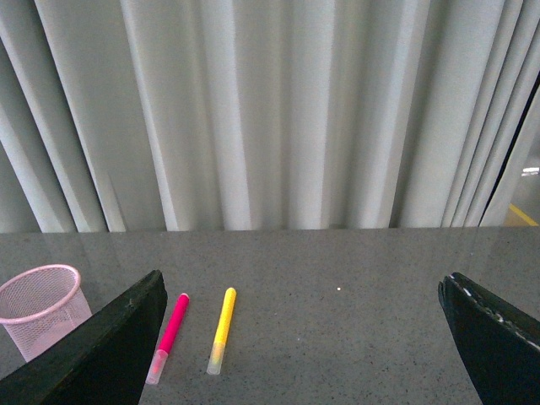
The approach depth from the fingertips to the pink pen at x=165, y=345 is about 0.193 metres.
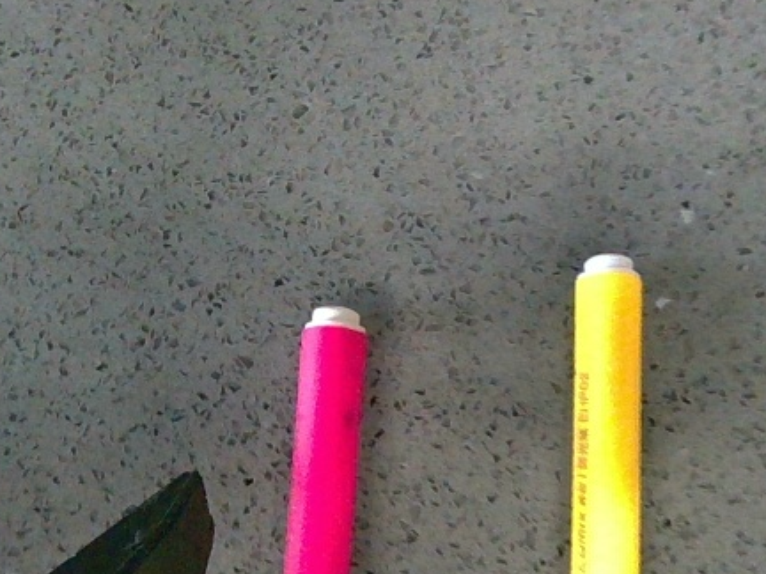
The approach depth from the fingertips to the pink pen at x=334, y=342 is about 0.062 metres.
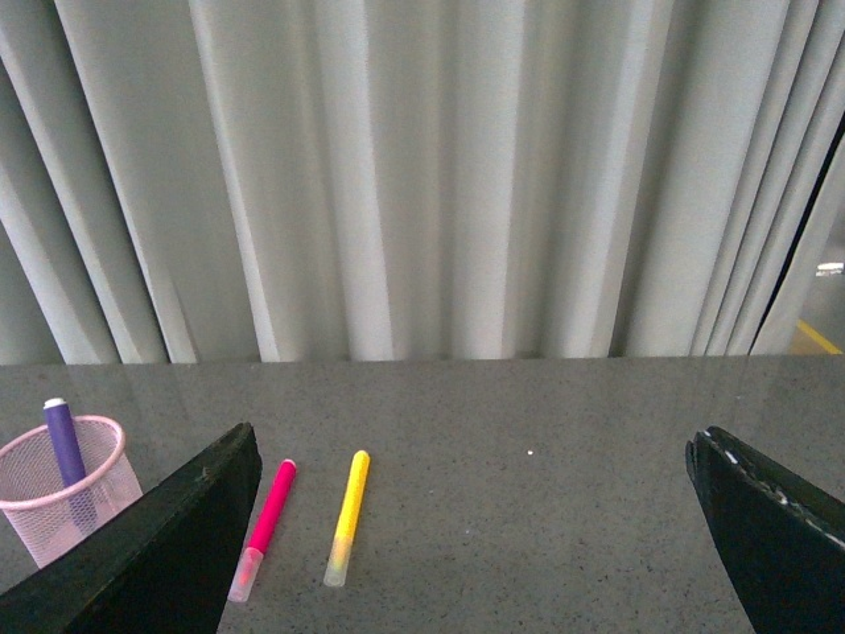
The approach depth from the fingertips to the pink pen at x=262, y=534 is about 0.198 metres.
